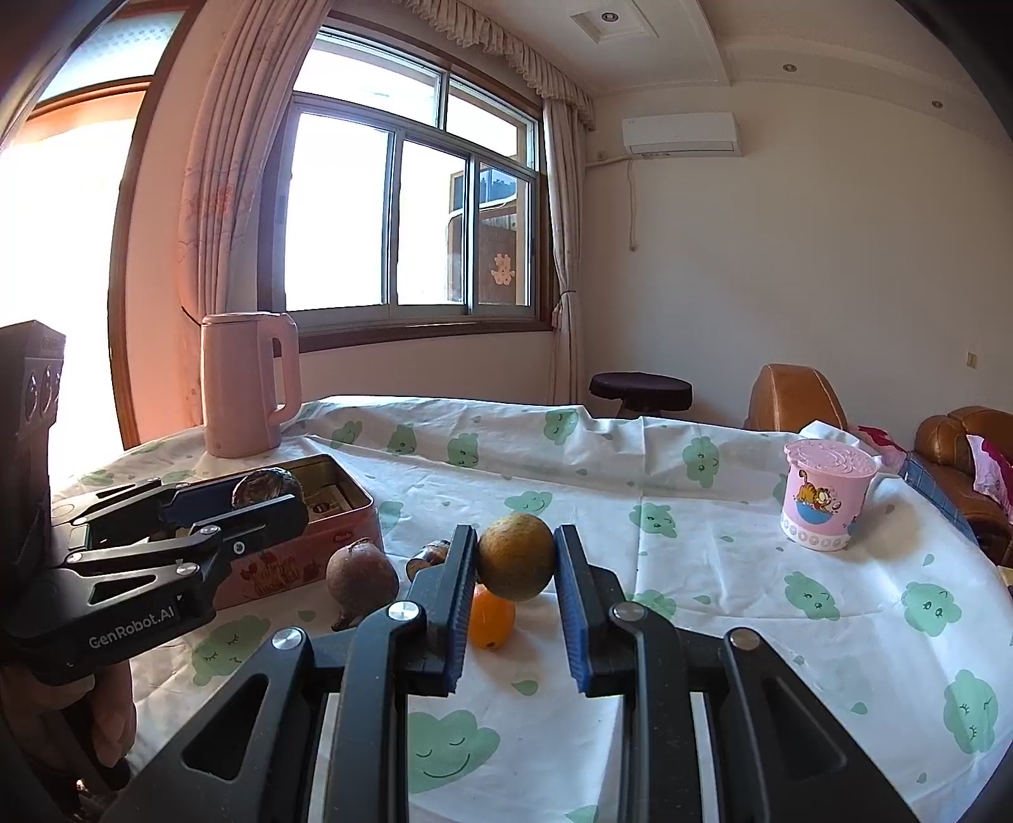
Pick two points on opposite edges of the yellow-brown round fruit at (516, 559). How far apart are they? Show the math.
Real size ≈ 2.6 cm
Edge pixels: (516, 513), (516, 601)
Apparent size = 601 - 513 = 88 px
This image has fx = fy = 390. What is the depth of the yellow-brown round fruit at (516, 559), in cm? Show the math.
Distance from the camera = focal length · real size / apparent size = 390 · 2.6 / 88 = 11.5 cm
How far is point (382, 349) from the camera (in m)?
1.517
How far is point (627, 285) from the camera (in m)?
2.405
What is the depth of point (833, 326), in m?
1.643
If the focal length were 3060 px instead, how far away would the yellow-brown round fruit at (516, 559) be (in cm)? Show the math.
Distance from the camera = focal length · real size / apparent size = 3060 · 2.6 / 88 = 90.4 cm
